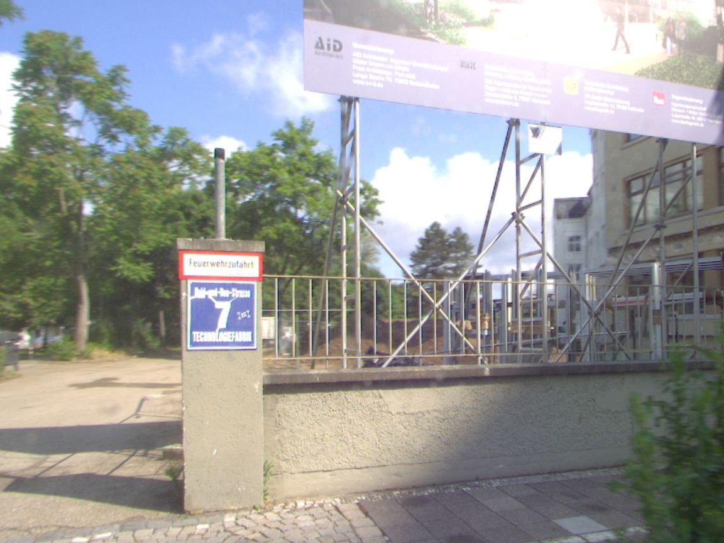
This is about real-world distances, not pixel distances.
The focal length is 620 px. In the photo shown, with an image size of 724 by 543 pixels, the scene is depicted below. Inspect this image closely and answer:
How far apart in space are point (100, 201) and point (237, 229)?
22.3 ft

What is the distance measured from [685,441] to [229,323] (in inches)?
184

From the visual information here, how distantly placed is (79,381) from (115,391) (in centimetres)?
369

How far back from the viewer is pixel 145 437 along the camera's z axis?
868cm

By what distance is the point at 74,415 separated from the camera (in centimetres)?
1142

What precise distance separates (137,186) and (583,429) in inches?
1059

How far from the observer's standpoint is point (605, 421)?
5788 millimetres

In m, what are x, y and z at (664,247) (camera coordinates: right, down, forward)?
(14.00, -1.10, 27.52)

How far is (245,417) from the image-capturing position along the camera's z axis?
196 inches

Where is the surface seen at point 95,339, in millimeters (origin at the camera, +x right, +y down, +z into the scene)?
(-13547, 3397, 32850)

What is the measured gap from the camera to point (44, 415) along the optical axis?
37.6 feet

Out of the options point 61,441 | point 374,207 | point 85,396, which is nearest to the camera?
point 61,441

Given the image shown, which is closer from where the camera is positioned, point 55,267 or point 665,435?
point 665,435

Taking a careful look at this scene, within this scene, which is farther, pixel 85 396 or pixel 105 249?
pixel 105 249

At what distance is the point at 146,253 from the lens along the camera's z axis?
1210 inches

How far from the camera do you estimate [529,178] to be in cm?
644

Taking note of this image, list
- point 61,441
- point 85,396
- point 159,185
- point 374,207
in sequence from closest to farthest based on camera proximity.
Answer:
point 61,441 → point 85,396 → point 159,185 → point 374,207

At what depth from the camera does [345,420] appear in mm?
5177

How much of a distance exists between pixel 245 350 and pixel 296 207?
85.3ft

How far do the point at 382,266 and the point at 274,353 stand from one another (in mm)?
1799

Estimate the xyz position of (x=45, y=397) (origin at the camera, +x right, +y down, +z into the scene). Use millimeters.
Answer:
(-7166, 2792, 14636)

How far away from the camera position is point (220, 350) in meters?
4.89

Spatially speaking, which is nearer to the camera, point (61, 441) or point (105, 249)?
point (61, 441)
